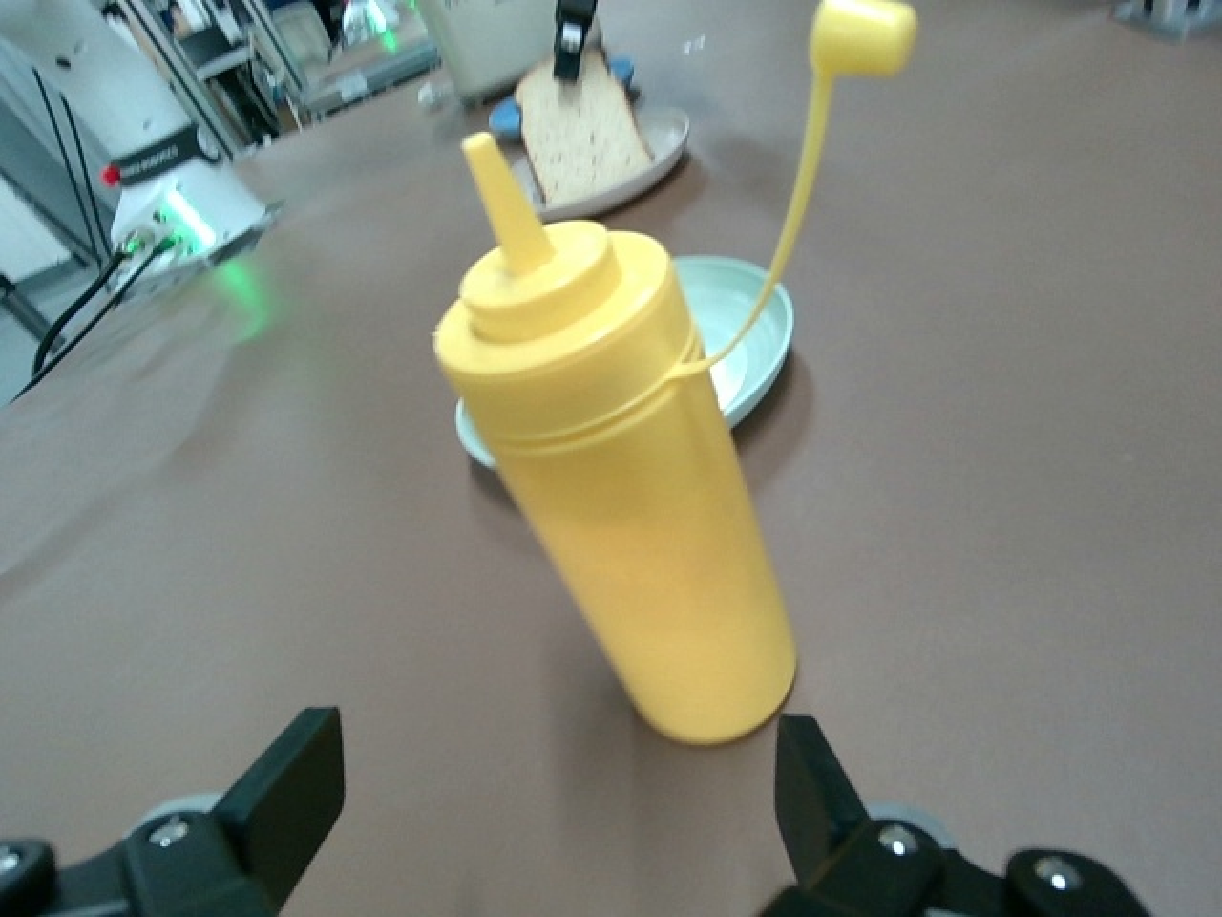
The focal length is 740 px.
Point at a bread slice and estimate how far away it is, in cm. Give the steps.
Location: (583, 138)
Endpoints: (526, 145), (628, 102)
Apparent size = sqrt((628 - 526)^2 + (145 - 102)^2) = 111 px
Actual size: about 10.7 cm
Distance = focal length * actual size / apparent size = 740 * 10.7 / 111 = 71.3 cm
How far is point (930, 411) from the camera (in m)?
0.340
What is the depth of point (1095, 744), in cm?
21.7
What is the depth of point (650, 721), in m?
0.269
